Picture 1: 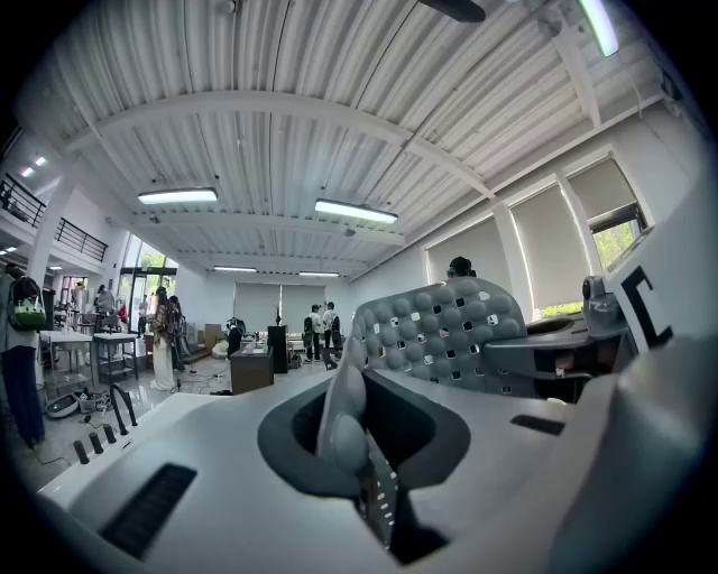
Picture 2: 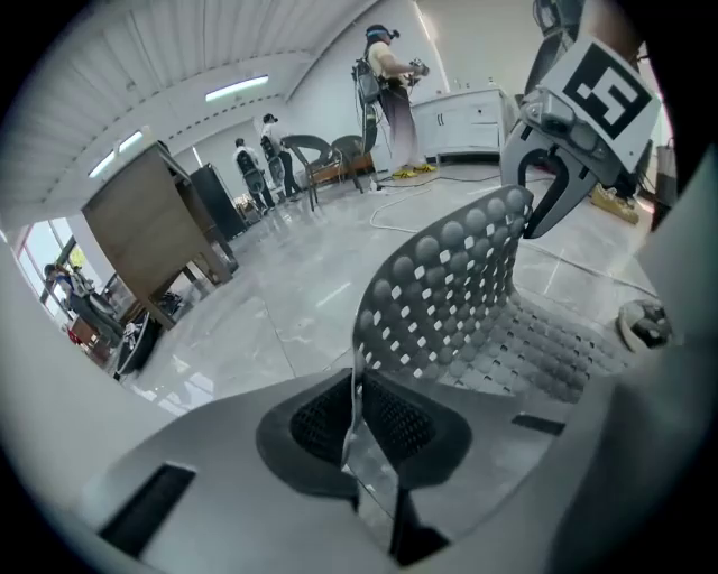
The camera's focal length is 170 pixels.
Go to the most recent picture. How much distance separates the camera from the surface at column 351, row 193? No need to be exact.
approximately 1.4 m
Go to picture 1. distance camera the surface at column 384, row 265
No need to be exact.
approximately 4.4 m
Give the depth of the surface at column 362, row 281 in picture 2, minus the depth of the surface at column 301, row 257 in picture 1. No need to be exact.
-3.8 m
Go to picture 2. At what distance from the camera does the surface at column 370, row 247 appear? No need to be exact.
approximately 0.5 m
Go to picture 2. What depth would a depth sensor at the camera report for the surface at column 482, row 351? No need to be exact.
approximately 0.2 m
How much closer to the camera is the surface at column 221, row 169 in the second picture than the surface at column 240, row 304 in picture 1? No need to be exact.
1.4 m
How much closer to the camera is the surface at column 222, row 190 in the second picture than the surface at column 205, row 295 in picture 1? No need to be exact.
2.4 m
